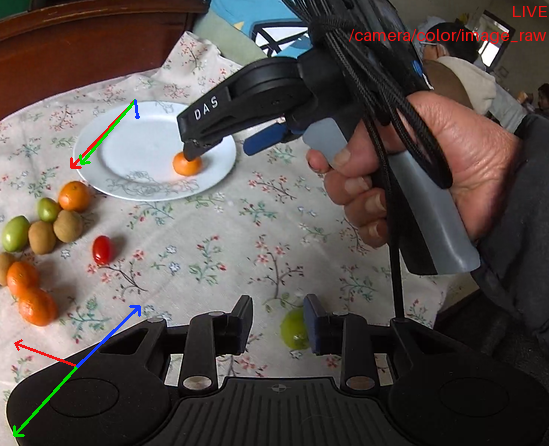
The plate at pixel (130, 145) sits 12 in from the camera.
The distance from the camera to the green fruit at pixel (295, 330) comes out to 8 in.
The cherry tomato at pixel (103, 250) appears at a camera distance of 8 in.
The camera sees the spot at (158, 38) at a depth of 15 in.
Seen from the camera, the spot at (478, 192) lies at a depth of 4 in.
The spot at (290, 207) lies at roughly 13 in from the camera.
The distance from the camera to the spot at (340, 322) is 4 in.
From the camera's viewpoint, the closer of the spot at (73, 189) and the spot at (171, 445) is the spot at (171, 445).
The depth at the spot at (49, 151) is 10 in.
